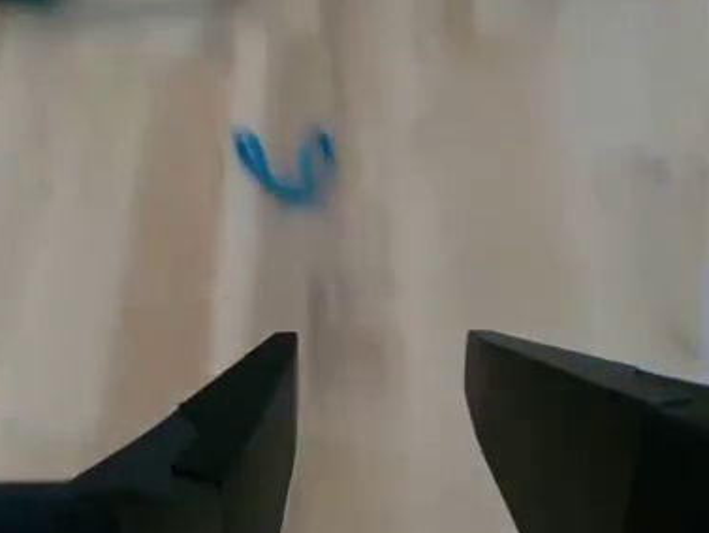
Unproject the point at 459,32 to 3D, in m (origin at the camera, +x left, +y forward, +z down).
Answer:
(-0.057, 0.330, -0.126)

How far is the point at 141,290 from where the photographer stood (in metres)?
0.28

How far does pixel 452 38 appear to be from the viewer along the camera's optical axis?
329 millimetres

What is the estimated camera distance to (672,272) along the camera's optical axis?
11.39 inches

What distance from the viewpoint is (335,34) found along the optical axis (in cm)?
32.7

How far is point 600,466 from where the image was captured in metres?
0.07

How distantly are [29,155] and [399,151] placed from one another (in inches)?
7.33

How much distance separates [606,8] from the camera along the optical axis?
33.8 cm

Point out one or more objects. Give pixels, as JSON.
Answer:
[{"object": "loose blue rubber band", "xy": [292, 193]}]

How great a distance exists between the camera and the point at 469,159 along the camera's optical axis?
1.000 feet

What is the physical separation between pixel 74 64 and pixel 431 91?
190mm

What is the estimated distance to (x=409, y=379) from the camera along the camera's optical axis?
269mm

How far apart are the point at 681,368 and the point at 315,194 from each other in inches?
7.15

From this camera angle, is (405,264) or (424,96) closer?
(405,264)

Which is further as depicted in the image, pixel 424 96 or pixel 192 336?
pixel 424 96

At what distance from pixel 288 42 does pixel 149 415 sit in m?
0.20

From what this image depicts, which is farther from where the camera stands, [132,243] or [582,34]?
[582,34]

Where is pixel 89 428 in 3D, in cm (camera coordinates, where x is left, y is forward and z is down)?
(11.3, 25.7, 6.9)
